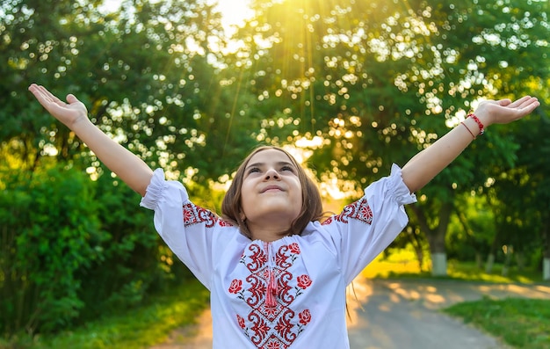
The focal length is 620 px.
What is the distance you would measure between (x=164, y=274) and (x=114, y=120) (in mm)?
2919

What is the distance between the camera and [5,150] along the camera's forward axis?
11109 millimetres

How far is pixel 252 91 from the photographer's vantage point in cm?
1545

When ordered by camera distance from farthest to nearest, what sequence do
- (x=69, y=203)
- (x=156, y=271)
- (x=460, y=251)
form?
(x=460, y=251), (x=156, y=271), (x=69, y=203)

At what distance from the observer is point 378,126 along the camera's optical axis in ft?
53.1

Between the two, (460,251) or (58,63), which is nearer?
(58,63)

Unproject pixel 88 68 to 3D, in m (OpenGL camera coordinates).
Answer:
(-3.10, 1.76, -10.32)

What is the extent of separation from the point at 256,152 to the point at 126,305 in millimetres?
7429

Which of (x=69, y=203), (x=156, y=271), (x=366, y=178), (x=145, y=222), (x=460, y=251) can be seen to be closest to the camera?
(x=69, y=203)

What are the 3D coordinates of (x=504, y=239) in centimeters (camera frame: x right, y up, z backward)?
(792, -224, -2145)

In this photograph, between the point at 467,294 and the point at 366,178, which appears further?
the point at 366,178

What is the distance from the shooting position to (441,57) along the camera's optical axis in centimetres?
1483

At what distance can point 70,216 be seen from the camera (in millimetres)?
6430

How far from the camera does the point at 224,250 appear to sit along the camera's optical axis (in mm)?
2271

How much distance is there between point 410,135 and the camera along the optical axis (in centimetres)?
1573

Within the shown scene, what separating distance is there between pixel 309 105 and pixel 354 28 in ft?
7.61

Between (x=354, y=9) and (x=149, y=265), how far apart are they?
26.9ft

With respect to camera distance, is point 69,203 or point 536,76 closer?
point 69,203

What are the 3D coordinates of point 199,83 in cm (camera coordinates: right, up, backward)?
(-130, 155, -1063)

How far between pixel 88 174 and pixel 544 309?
7.36m

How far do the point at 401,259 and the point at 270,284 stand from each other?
116 ft

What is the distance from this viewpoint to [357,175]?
1842 centimetres

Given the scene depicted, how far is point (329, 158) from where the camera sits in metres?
18.3
